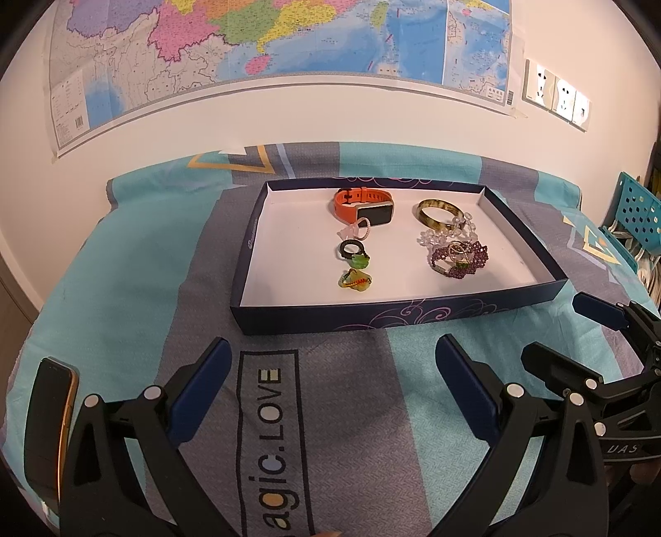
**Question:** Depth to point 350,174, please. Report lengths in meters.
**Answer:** 0.372 m

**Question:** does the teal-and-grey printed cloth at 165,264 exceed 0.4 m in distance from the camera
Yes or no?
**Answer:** No

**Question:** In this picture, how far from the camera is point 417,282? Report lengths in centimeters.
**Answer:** 20.7 cm

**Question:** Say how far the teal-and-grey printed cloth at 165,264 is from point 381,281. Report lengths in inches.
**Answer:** 8.3 in

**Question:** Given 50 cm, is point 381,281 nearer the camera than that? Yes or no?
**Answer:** Yes

